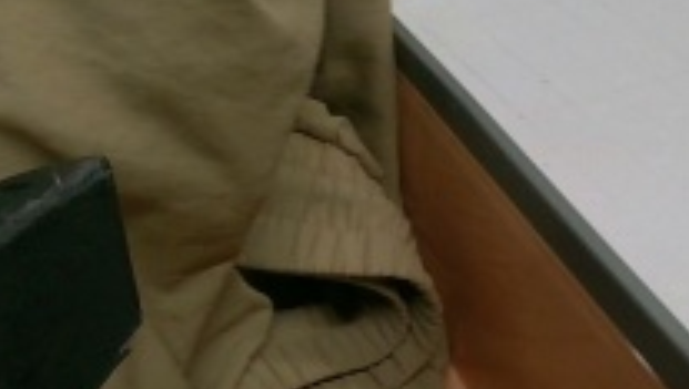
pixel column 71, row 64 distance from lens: 147 mm
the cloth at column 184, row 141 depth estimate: 151 mm
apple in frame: 0
